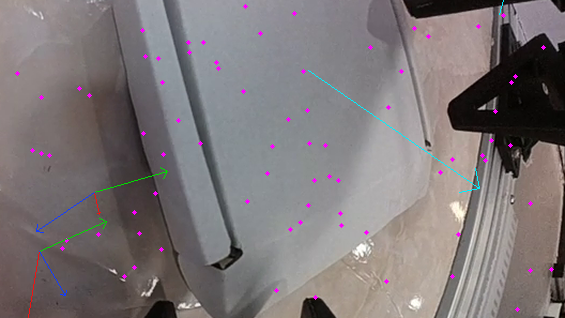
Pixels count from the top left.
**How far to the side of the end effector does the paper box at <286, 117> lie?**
right: 1.5 centimeters

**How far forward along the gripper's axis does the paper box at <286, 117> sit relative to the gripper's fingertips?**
approximately 3.9 centimeters

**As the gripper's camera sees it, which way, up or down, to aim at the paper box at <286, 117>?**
up

